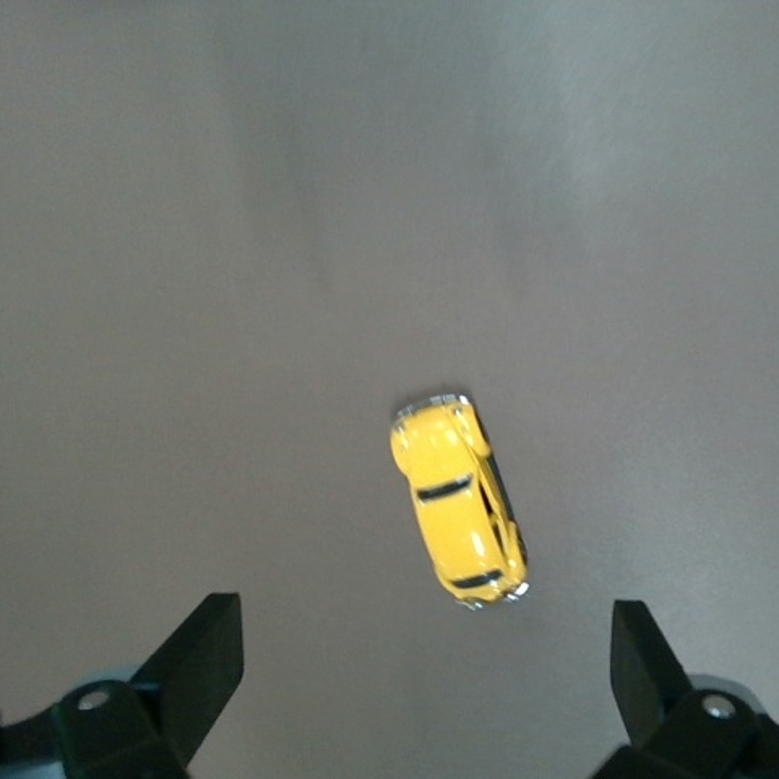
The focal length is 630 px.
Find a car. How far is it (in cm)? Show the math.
Location: (460, 499)
Opposite edges: (416, 517), (501, 486)
Apparent size = √((501 − 416)² + (517 − 486)²) = 90 px
Real size ≈ 4.7 cm
Distance from the camera = focal length × real size ÷ apparent size = 630 × 4.7 ÷ 90 = 32.9 cm
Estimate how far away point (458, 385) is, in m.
0.334
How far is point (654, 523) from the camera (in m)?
0.330
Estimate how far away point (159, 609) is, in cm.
38.0
